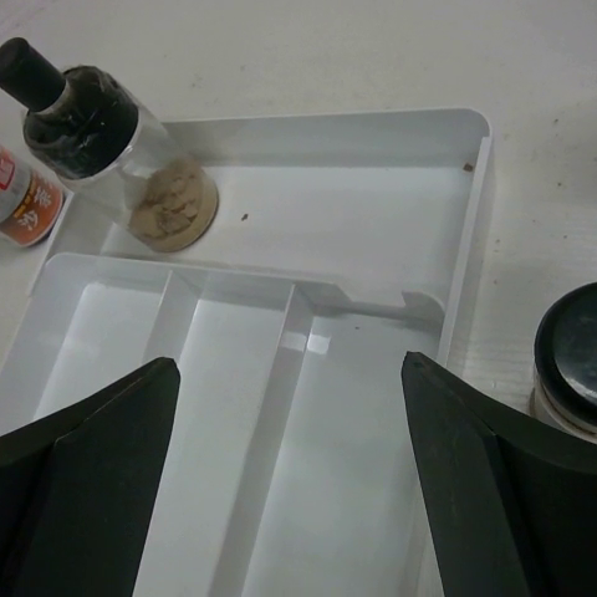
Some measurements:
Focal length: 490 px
the tray seen at (287, 316) camera distance: 25 centimeters
